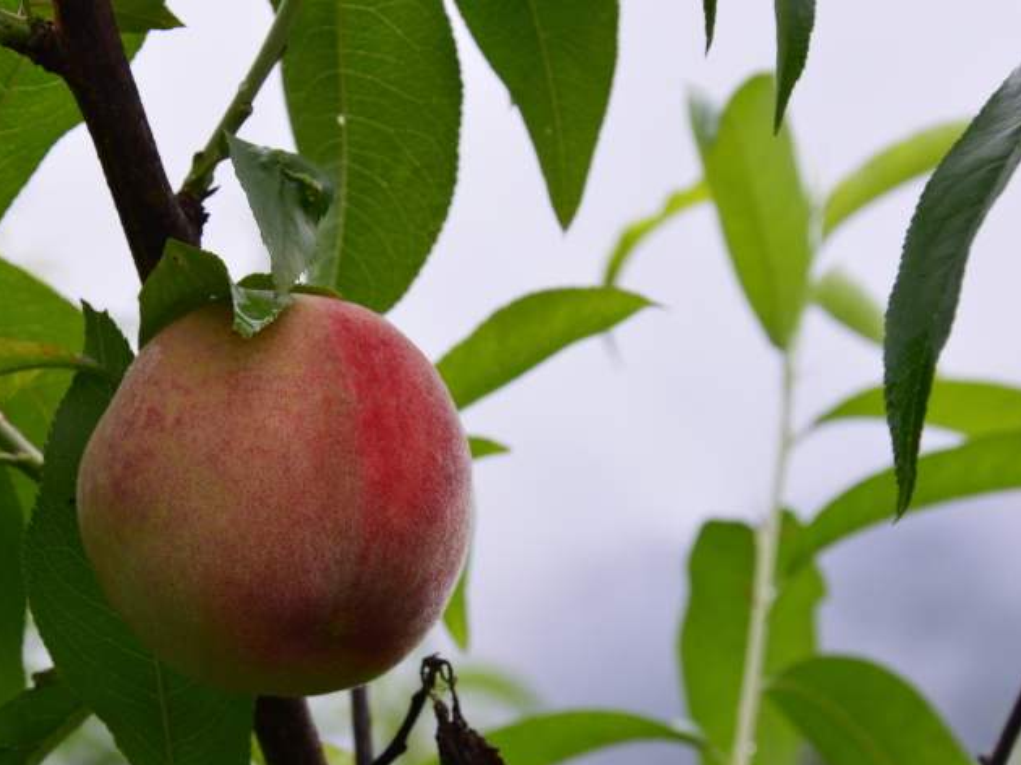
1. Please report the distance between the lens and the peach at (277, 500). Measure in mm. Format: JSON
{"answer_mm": 287}
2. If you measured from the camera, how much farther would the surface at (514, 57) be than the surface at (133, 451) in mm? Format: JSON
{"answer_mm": 84}
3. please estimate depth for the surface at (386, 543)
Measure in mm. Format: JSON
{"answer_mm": 294}
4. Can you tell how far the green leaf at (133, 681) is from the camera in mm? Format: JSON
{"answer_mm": 347}
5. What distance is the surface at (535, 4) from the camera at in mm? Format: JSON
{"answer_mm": 375}
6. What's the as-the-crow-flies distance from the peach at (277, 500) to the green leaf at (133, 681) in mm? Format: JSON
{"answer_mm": 72}
